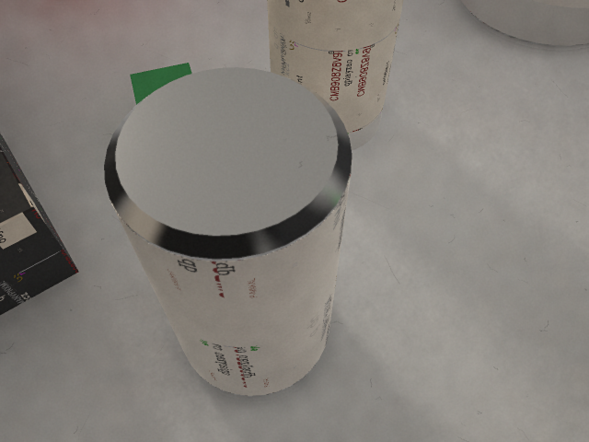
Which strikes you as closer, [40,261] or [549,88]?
[40,261]

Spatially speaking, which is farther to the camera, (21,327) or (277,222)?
(21,327)

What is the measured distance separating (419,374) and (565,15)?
239 mm

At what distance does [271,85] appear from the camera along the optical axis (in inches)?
6.03

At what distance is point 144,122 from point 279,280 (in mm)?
56

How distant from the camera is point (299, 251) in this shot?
135mm

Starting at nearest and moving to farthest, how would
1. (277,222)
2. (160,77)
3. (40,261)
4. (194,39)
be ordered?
(277,222) < (40,261) < (160,77) < (194,39)

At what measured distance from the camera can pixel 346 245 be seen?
0.266 metres

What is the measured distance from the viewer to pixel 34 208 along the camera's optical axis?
0.700ft

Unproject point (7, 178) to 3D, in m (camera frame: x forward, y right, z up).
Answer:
(0.221, -0.118, 0.018)

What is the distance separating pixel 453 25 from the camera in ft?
1.184

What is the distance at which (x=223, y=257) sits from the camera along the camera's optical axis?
0.126 meters

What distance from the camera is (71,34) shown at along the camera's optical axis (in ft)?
1.167

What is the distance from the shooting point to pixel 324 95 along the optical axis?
0.262m

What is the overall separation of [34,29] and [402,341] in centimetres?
31.0

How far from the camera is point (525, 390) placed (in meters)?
0.227

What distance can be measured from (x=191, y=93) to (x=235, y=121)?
0.055ft

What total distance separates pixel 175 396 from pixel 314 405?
0.191 ft

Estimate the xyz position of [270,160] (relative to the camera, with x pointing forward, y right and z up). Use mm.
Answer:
(138, -6, 15)

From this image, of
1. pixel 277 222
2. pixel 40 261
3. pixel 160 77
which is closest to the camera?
pixel 277 222

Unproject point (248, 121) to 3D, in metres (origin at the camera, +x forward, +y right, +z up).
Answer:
(0.145, -0.013, 0.027)

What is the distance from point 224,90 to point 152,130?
0.077 feet

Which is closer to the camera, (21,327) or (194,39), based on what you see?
(21,327)
